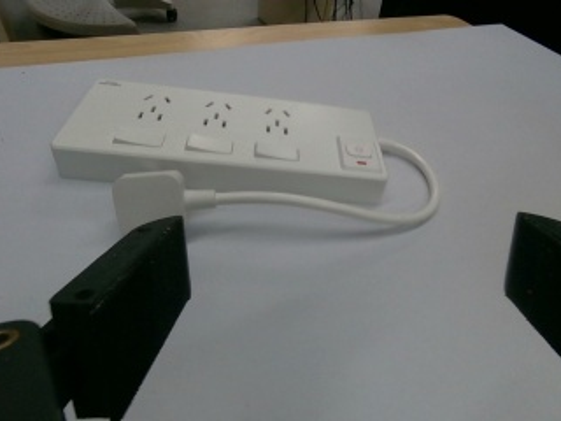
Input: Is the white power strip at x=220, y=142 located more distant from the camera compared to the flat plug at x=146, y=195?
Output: yes
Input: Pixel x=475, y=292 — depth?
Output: about 22.4 centimetres
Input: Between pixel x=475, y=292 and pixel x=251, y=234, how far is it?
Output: about 14.2 centimetres
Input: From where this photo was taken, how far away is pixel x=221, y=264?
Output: about 22.0 centimetres
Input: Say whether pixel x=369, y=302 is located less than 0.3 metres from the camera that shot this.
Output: yes
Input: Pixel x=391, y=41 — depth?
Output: about 49.0 centimetres
